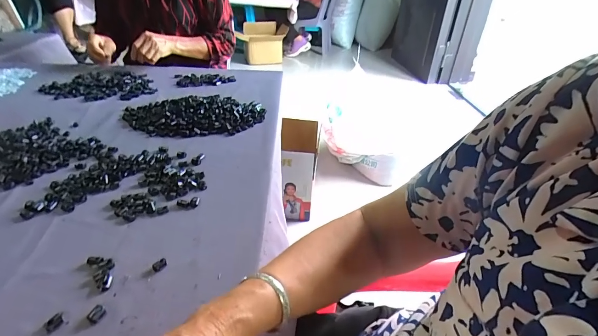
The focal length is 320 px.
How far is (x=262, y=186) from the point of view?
504 mm

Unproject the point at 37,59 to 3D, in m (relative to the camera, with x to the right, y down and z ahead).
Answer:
(-0.998, -0.413, 1.228)

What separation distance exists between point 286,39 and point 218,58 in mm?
1841

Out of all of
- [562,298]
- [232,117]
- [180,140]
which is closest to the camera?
[562,298]

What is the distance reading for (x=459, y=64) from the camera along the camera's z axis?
8.055ft

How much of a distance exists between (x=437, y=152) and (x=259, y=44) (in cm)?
163.9

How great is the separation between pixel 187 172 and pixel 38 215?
0.636ft

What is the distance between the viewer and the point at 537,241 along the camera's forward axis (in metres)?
0.185

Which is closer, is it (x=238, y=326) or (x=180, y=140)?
(x=238, y=326)

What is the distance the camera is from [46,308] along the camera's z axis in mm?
315

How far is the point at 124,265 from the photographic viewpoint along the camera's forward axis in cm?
36.2

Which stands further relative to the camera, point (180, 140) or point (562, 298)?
point (180, 140)

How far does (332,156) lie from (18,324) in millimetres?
1354

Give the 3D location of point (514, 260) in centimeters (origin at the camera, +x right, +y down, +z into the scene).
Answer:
(12.7, 5.5, 19.0)

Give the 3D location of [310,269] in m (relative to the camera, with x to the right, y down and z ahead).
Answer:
(0.011, 0.094, 0.299)

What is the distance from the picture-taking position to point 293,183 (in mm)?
1113

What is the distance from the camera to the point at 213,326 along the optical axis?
0.755 ft

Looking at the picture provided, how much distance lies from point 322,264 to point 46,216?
1.218ft

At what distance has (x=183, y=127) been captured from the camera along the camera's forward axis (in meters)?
0.611

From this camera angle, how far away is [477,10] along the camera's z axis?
2.242 metres

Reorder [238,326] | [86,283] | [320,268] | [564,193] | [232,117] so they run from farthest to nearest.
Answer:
[232,117] > [86,283] > [320,268] > [238,326] > [564,193]

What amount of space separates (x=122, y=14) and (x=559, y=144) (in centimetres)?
118.0
